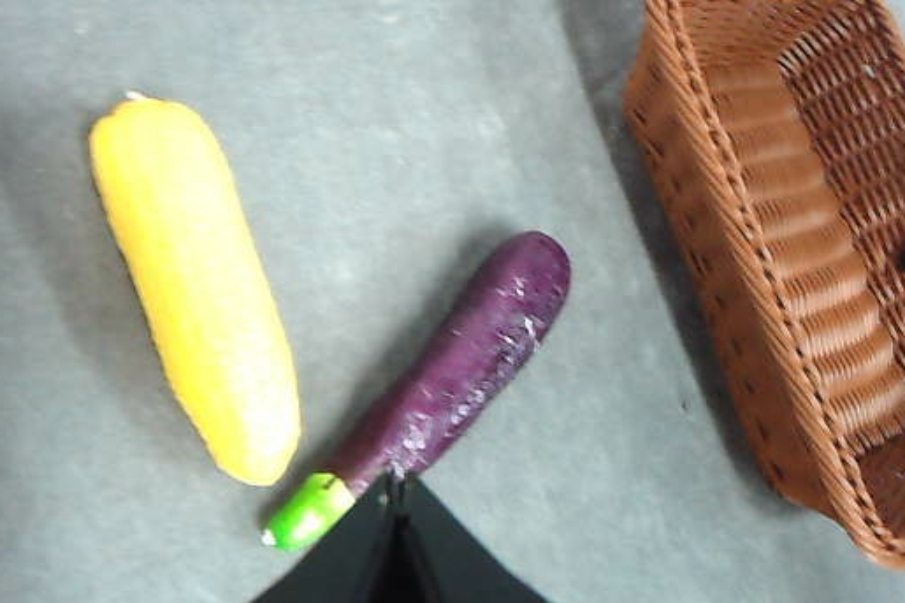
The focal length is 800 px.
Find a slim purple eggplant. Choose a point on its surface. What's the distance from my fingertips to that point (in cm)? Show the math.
Where the fingertips would meet: at (395, 499), depth ≈ 13.3 cm
Slim purple eggplant: at (506, 310), depth ≈ 31.0 cm
Ahead = object depth − fingertip depth = 31.0 − 13.3 = 17.7 cm
Right of the fingertips ≈ 4.3 cm
Down from the fingertips ≈ -3.8 cm
Straight-line distance = √(ahead² + right² + down²) = √(17.7² + 4.3² + (-3.8)²) = 18.6 cm
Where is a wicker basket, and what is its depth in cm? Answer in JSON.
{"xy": [782, 122], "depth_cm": 47.9}
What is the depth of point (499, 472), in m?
0.333
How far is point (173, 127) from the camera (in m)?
0.267
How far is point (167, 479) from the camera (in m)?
0.275
